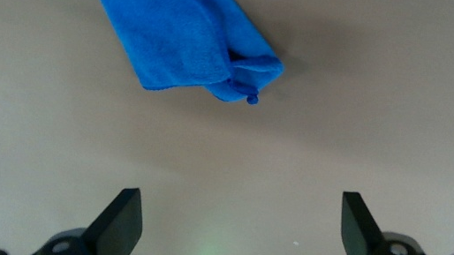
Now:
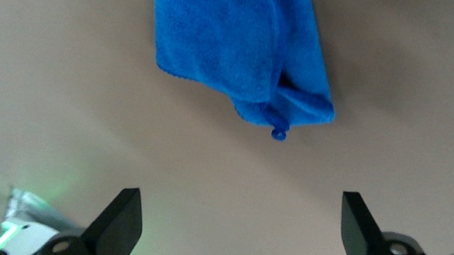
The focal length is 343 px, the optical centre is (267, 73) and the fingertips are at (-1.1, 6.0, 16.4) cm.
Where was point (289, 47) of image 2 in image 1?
[225, 29]
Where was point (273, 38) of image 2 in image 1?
[210, 28]
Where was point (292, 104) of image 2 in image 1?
[250, 72]
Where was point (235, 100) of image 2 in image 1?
[208, 86]
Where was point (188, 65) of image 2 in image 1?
[163, 76]
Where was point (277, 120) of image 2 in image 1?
[246, 89]
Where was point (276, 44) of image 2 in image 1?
[214, 31]
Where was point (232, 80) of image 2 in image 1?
[197, 71]
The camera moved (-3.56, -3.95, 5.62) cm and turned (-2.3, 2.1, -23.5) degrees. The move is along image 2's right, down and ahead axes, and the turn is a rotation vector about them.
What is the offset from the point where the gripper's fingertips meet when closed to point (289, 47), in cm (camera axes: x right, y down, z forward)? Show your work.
Same point in image 1: (225, 29)
Lens distortion: small
Corrected for the turn = (225, 29) rotated by (2.3, -2.1, 23.5) degrees = (236, -1)
Parallax in x = 236 - 289 = -53 px
Pixels from centre = 236 - 267 = -31 px
Depth = (focal length · move right - pixels from centre · move ahead) / parallax = (343 · (-3.56) - (-31) · 5.62) / (-53) = (-1221.08 - (-174.22)) / (-53) = -1046.86 / (-53) = 19.8 cm
Right of the camera = (x - centre x) · depth / focal length = (289 - 267) · 19.8 / 343 = 1.3 cm
Down from the camera = (y - centre y) · depth / focal length = (47 - 73) · 19.8 / 343 = -1.5 cm
From the fingertips = (right, down, depth) - fingertips = (1.3, -1.5, 19.8) - (-1.1, 6.0, 16.4) = (2.4, -7.5, 3.4) cm
Between the fingers? no
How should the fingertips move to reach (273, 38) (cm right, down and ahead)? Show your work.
Same point in image 1: (210, 28)
Lens distortion: small
Corrected for the turn = (210, 28) rotated by (2.3, -2.1, 23.5) degrees = (223, -8)
Parallax in x = 223 - 273 = -50 px
Pixels from centre = 223 - 267 = -44 px
Depth = (focal length · move right - pixels from centre · move ahead) / parallax = (343 · (-3.56) - (-44) · 5.62) / (-50) = (-1221.08 - (-247.28)) / (-50) = -973.8 / (-50) = 19.5 cm
Right of the camera = (x - centre x) · depth / focal length = (273 - 267) · 19.5 / 343 = 0.3 cm
Down from the camera = (y - centre y) · depth / focal length = (38 - 73) · 19.5 / 343 = -2.0 cm
From the fingertips = (right, down, depth) - fingertips = (0.3, -2.0, 19.5) - (-1.1, 6.0, 16.4) = (1.4, -8.0, 3.1) cm
Between the fingers? no
